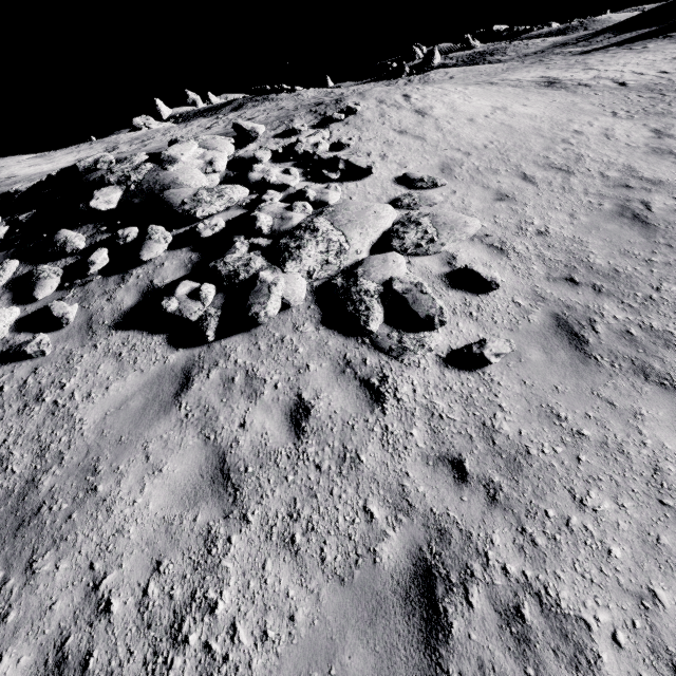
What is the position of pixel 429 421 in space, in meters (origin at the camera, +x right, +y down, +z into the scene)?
(1.17, 1.07, 4.32)

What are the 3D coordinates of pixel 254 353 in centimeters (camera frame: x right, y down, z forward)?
(-133, 24, 534)

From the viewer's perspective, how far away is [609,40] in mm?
34312

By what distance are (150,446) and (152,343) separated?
6.49 feet

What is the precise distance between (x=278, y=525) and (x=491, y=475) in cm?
241

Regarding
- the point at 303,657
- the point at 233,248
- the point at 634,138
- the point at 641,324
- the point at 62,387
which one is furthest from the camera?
the point at 634,138

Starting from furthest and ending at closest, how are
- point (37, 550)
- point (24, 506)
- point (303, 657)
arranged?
1. point (24, 506)
2. point (37, 550)
3. point (303, 657)

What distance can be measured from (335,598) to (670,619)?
277 cm

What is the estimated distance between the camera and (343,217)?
6883 mm

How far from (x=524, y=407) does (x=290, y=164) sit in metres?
8.68

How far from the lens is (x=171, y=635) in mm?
3102

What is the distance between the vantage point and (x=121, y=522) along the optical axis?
381 centimetres

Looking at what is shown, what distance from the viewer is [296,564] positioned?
11.1ft

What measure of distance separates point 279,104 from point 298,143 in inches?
1176

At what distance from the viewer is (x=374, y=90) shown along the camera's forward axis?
48.4 feet

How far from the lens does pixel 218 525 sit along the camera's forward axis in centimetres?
371

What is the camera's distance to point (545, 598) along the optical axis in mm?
2961

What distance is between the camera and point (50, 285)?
267 inches

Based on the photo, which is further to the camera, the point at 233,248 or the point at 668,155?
the point at 668,155

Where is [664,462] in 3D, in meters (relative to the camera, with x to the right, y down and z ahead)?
(3.48, 1.32, 3.60)

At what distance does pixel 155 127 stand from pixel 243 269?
32.2 meters

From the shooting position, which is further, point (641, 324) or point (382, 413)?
point (641, 324)

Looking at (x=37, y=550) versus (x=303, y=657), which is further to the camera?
(x=37, y=550)
